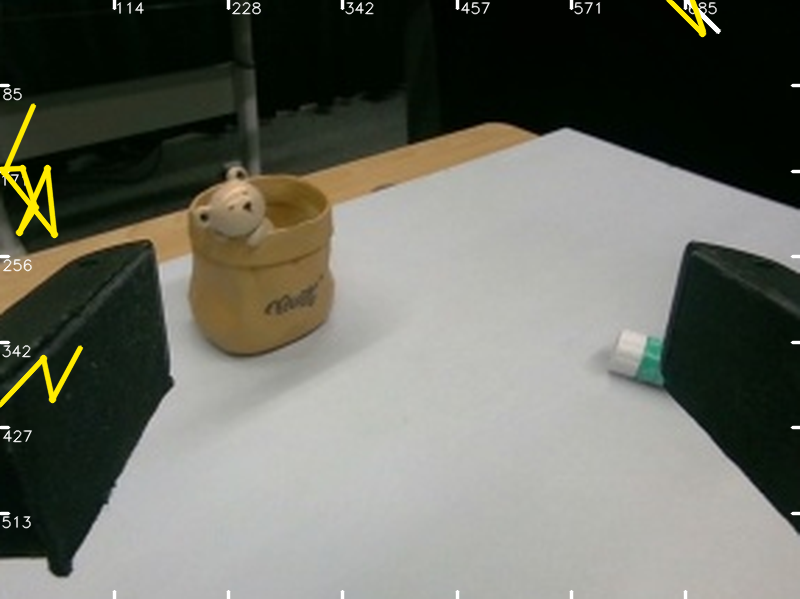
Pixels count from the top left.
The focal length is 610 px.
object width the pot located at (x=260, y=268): 0.072 meters
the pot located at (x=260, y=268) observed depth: 0.316 meters
